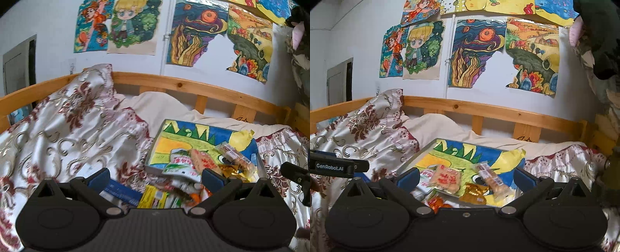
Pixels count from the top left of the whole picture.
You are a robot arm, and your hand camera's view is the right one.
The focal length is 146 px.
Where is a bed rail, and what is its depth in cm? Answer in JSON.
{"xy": [484, 113], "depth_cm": 62.6}
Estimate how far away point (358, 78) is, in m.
0.93
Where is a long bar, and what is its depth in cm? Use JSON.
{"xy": [494, 181], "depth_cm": 37.2}
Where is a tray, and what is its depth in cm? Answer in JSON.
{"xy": [426, 153], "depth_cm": 54.4}
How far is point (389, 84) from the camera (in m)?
0.83
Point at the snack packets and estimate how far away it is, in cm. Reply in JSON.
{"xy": [445, 179], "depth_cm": 37.0}
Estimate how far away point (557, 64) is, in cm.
51.2
